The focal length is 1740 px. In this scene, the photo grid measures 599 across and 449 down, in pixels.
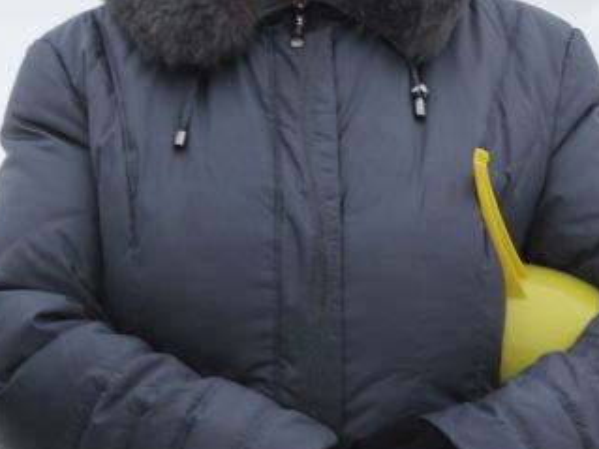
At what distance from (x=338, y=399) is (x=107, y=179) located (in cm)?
41

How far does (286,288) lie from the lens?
220 centimetres

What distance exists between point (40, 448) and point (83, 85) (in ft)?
1.66

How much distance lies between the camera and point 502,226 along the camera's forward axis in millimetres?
2256

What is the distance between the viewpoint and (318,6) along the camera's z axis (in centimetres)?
237

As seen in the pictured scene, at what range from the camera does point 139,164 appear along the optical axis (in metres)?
2.26

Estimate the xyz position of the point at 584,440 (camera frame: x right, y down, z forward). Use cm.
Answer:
(34, 26, 214)

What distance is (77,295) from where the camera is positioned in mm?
2215

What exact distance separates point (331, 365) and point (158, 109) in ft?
1.34

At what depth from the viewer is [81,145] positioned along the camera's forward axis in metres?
2.30

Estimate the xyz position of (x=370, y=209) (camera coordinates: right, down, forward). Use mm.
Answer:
(91, -19, 2222)

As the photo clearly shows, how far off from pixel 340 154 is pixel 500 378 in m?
0.36

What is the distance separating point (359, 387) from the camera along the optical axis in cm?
220

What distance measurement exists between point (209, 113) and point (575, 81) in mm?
507

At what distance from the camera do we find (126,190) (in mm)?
2244

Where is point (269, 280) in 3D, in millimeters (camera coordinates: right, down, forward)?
(-38, 71, 2199)

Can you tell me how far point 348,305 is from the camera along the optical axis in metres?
2.20

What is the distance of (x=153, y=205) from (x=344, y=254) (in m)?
0.25
